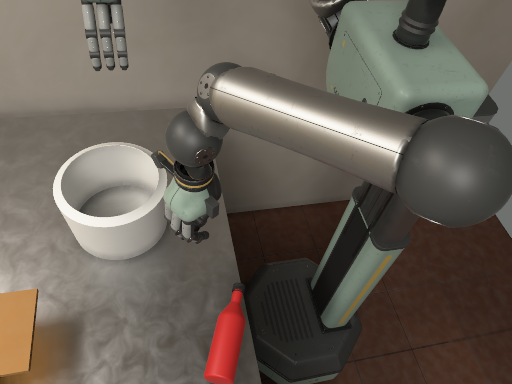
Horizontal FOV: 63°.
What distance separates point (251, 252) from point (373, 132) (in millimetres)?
1883

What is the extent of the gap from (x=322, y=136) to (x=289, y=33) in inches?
48.28

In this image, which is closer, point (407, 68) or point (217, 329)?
point (407, 68)

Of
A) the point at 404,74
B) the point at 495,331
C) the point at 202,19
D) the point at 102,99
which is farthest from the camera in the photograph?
the point at 495,331

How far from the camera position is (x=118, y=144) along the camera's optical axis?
1.136 metres

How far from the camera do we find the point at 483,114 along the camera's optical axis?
82.9 centimetres

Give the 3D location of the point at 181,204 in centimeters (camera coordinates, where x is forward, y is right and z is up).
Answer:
(62.4, -11.2, -1.9)

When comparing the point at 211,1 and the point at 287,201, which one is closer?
the point at 211,1

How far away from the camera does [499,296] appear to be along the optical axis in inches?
87.39

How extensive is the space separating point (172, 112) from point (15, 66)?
53.4cm

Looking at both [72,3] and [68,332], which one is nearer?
[68,332]

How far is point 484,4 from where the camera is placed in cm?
159.5

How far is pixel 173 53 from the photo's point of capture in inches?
58.28

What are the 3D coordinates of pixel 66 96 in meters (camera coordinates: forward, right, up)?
(1.528, -0.697, 0.351)

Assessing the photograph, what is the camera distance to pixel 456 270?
7.514ft

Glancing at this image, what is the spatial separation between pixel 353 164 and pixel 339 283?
1188 mm

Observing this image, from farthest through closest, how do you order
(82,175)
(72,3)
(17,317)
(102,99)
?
1. (102,99)
2. (72,3)
3. (82,175)
4. (17,317)

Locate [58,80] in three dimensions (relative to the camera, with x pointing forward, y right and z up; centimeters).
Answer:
(146.9, -69.9, 39.5)

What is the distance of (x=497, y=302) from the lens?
2.196m

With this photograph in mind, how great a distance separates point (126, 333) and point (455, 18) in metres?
1.614

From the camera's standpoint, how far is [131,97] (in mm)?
1592

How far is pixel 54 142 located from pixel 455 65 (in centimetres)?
119.4

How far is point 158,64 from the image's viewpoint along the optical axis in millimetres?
1503
